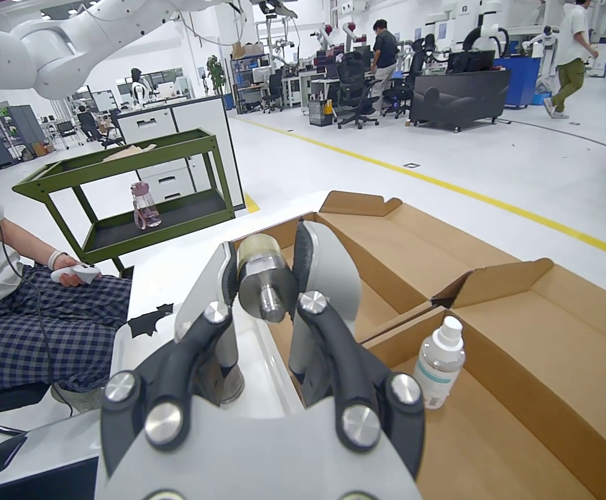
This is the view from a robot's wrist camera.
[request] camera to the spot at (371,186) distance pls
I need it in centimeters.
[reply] It's about 228.9 centimeters away.
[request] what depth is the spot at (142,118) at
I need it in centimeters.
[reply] Depth: 158.9 centimeters.
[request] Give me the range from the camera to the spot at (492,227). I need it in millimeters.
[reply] Approximately 1631 millimeters.
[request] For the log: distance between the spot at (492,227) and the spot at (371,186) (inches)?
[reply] Estimated: 37.4 inches.
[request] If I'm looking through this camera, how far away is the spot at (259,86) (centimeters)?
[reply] 568.5 centimeters.
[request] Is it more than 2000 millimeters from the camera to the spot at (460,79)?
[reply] Yes
